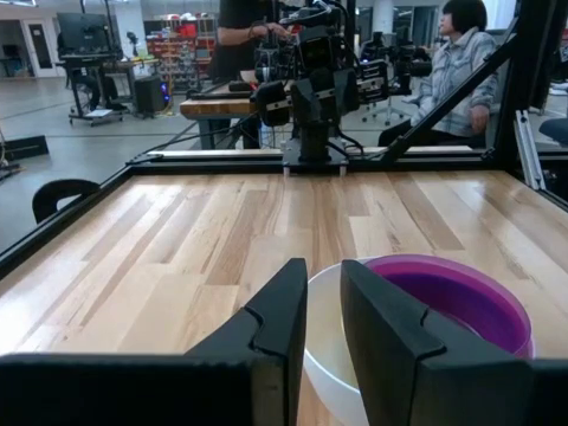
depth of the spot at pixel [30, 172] About 3635mm
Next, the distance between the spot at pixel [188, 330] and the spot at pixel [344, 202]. About 361mm
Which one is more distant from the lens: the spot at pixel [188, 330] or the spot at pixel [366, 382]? The spot at pixel [188, 330]
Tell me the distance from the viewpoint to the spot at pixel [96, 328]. About 370mm
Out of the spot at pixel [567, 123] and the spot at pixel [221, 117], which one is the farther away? The spot at pixel [567, 123]
